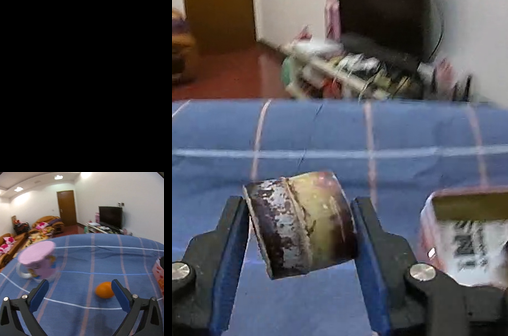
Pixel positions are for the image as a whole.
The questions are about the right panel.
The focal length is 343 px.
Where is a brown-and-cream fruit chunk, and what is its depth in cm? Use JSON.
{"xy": [303, 222], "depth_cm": 9.5}
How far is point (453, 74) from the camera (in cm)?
137.4
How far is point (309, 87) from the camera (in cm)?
224.4
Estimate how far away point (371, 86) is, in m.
1.500
